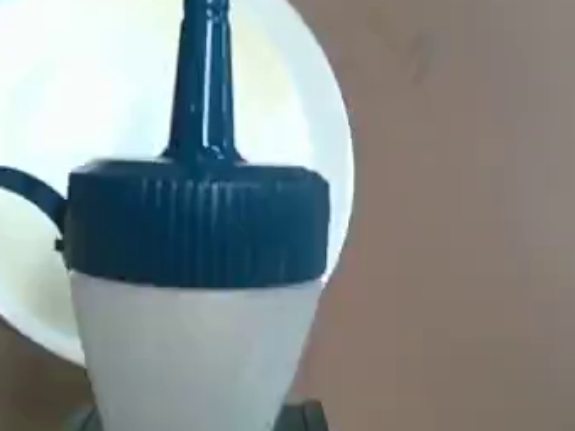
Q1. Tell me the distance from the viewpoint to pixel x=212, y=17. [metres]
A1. The depth is 0.109 m.

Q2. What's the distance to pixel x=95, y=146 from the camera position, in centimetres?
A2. It's roughly 26.4 cm from the lens.

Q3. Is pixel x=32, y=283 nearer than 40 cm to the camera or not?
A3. yes

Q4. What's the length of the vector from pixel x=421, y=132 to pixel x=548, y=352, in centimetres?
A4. That's roughly 15.4 cm.

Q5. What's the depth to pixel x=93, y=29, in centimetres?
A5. Maybe 26.3 cm.

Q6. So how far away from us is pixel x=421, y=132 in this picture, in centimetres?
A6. 36.6 cm or so.

